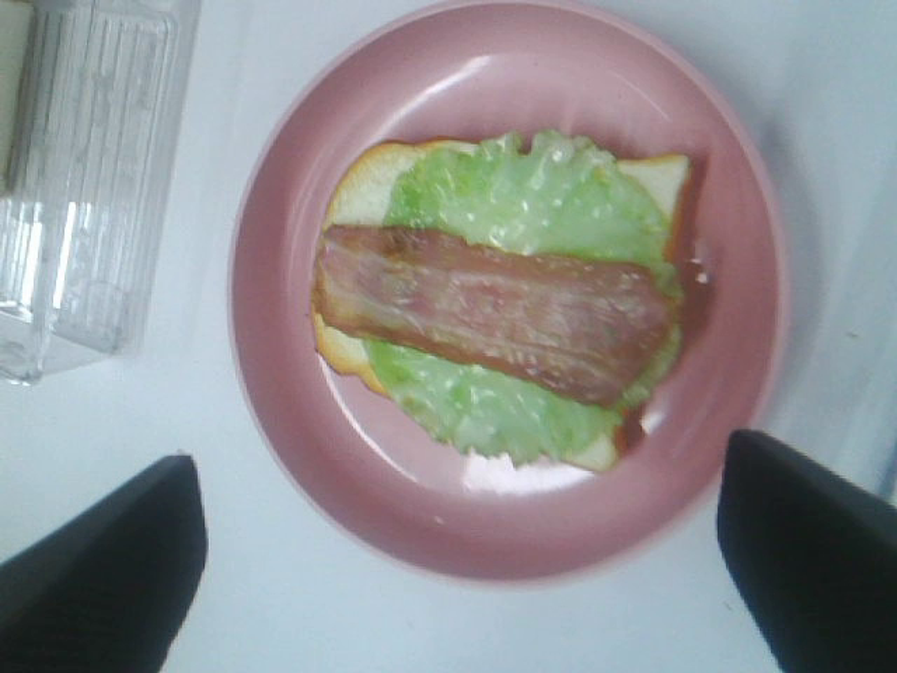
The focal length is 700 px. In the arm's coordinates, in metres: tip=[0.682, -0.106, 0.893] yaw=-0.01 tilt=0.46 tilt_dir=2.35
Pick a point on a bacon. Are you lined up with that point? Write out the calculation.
Bacon: at (571, 325)
Spot straight below the gripper: (557, 391)
Gap right in the image ≈ 0.004 m
Gap up in the image ≈ 0.021 m
Image right, in the arm's axes = (cos(yaw), sin(yaw)) = (cos(-0.01), sin(-0.01)) = (1.000, -0.010)
Image up, in the arm's axes = (-sin(yaw), cos(yaw)) = (0.010, 1.000)
Move = gap right * image right + gap up * image up = 0.004 * (1.000, -0.010) + 0.021 * (0.010, 1.000) = (0.004, 0.021) m
Goal = tip + move = (0.682, -0.106) + (0.004, 0.021) = (0.686, -0.085) m
Distance to move = sqrt(0.004^2 + 0.021^2) = 0.021 m
Lined up (within 0.02 m)? 0.021 >= 0.02, so no
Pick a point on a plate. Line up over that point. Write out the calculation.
Plate: at (471, 70)
Spot straight below the gripper: (557, 391)
Gap right in the image ≈ -0.036 m
Gap up in the image ≈ 0.112 m
Image right, in the arm's axes = (cos(yaw), sin(yaw)) = (cos(-0.01), sin(-0.01)) = (1.000, -0.010)
Image up, in the arm's axes = (-sin(yaw), cos(yaw)) = (0.010, 1.000)
Move = gap right * image right + gap up * image up = -0.036 * (1.000, -0.010) + 0.112 * (0.010, 1.000) = (-0.035, 0.112) m
Goal = tip + move = (0.682, -0.106) + (-0.035, 0.112) = (0.647, 0.006) m
Distance to move = sqrt((-0.035)^2 + 0.112^2) = 0.117 m
Lined up before moving (within 0.02 m)? 0.117 >= 0.02, so no
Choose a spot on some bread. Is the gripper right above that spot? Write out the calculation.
Bread: at (359, 202)
Spot straight below the gripper: (557, 391)
Gap right in the image ≈ -0.079 m
Gap up in the image ≈ 0.065 m
Image right, in the arm's axes = (cos(yaw), sin(yaw)) = (cos(-0.01), sin(-0.01)) = (1.000, -0.010)
Image up, in the arm's axes = (-sin(yaw), cos(yaw)) = (0.010, 1.000)
Move = gap right * image right + gap up * image up = -0.079 * (1.000, -0.010) + 0.065 * (0.010, 1.000) = (-0.078, 0.066) m
Goal = tip + move = (0.682, -0.106) + (-0.078, 0.066) = (0.604, -0.040) m
Distance to move = sqrt((-0.078)^2 + 0.066^2) = 0.102 m
Lined up (within 0.02 m)? 0.102 >= 0.02, so no
